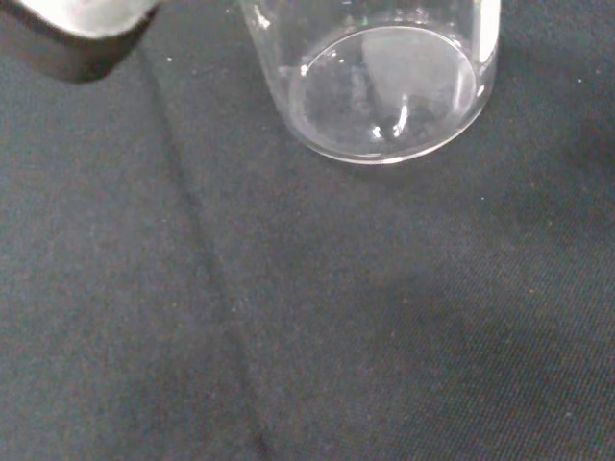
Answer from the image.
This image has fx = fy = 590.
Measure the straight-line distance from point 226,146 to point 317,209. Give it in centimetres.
4 centimetres.

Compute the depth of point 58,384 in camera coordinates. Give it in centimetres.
15 centimetres.

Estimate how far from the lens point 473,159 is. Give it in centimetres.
16 centimetres.

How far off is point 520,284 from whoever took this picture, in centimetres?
14 centimetres.

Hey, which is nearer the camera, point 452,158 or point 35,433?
Point 35,433.

